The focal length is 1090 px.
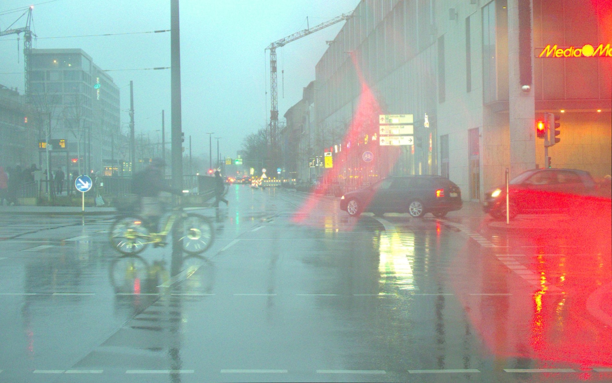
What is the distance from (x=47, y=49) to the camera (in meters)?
38.9

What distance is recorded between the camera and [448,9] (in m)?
61.5

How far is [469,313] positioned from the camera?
56.0 meters

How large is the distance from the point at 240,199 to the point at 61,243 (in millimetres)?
10495

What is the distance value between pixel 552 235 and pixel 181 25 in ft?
82.4

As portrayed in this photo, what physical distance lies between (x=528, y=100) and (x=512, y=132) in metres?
6.00

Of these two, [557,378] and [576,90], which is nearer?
[557,378]

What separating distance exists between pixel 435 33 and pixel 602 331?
46546mm

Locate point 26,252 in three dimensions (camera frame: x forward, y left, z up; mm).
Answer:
(38726, 9837, -2272)

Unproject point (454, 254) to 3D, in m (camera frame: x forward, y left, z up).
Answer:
(56.54, -7.80, -3.42)

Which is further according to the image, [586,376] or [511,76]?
[511,76]

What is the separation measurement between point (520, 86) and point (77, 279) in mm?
19790

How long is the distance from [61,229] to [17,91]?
5089 mm

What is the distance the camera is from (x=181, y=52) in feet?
150

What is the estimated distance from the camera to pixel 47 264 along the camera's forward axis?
128ft

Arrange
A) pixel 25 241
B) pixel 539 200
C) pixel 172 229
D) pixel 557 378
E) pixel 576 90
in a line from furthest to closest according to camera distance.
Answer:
pixel 576 90 > pixel 25 241 > pixel 539 200 > pixel 172 229 > pixel 557 378

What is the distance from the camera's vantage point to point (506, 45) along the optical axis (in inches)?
1899

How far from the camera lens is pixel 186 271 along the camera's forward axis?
61.6 ft

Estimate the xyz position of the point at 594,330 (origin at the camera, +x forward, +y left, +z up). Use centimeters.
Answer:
(1062, -283, -138)

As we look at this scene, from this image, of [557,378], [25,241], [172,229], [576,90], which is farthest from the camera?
[576,90]

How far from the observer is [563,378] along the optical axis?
8008 millimetres

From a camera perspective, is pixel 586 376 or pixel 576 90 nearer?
pixel 586 376

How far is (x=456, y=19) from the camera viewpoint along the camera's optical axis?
5587 centimetres
